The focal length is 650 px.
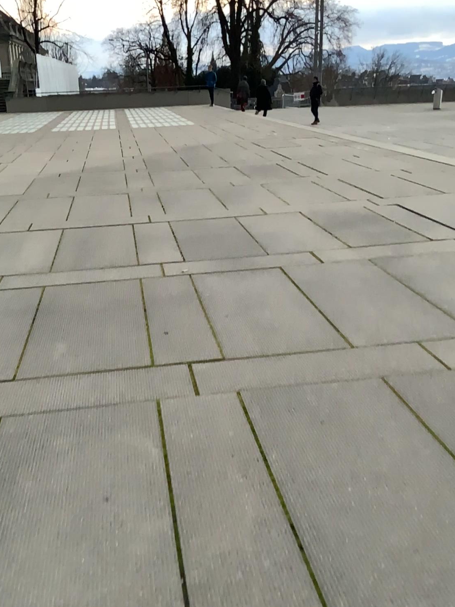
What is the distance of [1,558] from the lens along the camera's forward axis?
2165 mm

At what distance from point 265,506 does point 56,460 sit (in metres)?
0.91

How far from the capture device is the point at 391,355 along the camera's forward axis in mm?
3633

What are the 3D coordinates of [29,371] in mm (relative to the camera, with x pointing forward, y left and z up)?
(3564, 1091, -373)

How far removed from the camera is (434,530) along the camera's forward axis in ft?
7.38

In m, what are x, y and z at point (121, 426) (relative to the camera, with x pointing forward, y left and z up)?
(2.97, 0.48, -0.56)

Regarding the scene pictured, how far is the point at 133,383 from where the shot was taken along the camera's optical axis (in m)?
3.39

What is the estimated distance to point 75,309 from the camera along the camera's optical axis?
4449 mm

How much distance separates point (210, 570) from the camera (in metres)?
2.09

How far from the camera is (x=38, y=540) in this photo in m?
2.24

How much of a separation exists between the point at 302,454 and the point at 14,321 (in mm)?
2379

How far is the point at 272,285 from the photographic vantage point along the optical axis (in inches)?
192

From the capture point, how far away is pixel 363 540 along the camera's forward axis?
2212 millimetres

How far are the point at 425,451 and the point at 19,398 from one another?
194cm

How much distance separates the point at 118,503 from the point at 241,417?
2.56ft

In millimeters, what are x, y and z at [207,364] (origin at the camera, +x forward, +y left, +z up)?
(3585, 111, -338)

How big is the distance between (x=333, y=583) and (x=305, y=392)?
50.5 inches
